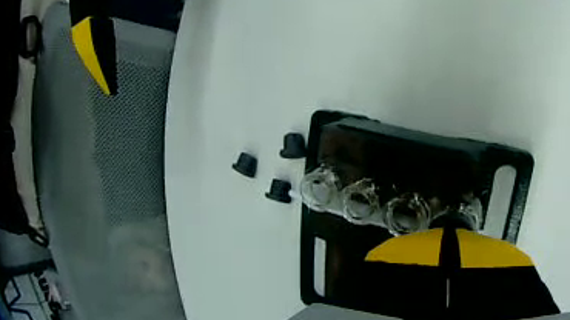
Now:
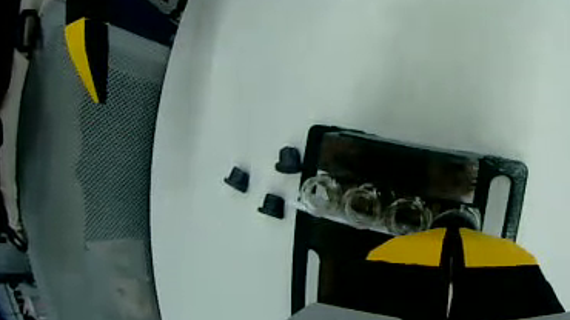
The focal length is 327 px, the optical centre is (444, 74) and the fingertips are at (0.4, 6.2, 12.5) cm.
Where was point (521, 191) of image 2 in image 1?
[526, 182]
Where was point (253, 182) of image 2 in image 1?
[260, 168]
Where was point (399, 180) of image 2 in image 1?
[400, 173]
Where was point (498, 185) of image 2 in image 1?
[503, 175]
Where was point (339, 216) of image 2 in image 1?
[340, 210]
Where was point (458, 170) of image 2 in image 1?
[459, 164]
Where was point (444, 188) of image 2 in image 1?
[446, 180]
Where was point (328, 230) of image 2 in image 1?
[332, 221]
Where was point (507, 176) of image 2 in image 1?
[512, 166]
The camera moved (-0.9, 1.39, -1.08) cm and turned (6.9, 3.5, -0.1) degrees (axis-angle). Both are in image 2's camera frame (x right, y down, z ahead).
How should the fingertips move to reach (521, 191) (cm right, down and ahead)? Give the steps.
Match in image 1: (526, 182)
Lens distortion: small
Corrected for the turn = (526, 182) rotated by (-6.9, -3.5, 0.1) degrees = (508, 226)
Parallax in y = 226 − 191 = 35 px
Pixels from centre = 226 − 74 = 152 px
Depth = (focal length × move down − pixels from centre × move ahead) ÷ parallax = (327 × 1.39 − 152 × (-1.08)) ÷ 35 = (454.53 − (-164.16)) ÷ 35 = 618.69 ÷ 35 = 17.7 cm
Right of the camera ≈ 4.4 cm
Down from the camera ≈ 6.8 cm
From the fingertips = (right, down, depth) − fingertips = (4.4, 6.8, 17.7) − (0.4, 6.2, 12.5) = (4.0, 0.6, 5.2) cm
Between the fingers? no
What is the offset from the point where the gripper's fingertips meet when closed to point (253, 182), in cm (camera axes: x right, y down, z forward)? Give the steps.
Match in image 1: (260, 168)
Lens distortion: too large to triangulate
Estimated depth ≈ 19.6 cm
Right of the camera ≈ -13.7 cm
Down from the camera ≈ 7.8 cm
From the fingertips = (right, down, depth) − fingertips = (-13.7, 7.8, 19.6) − (0.4, 6.2, 12.5) = (-14.1, 1.6, 7.1) cm
Between the fingers? no
